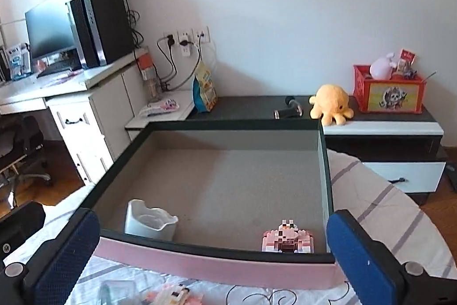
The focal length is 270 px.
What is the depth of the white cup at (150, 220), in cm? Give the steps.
Real size ~ 5.6 cm
Endpoints: (125, 215), (176, 226)
Size in the image = sqrt((176 - 125)**2 + (226 - 215)**2) = 52 px
Distance from the camera = focal length * real size / size in the image = 270 * 5.6 / 52 = 29.1 cm
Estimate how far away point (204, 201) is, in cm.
34.8
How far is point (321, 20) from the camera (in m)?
1.144
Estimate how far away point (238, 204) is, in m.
0.335
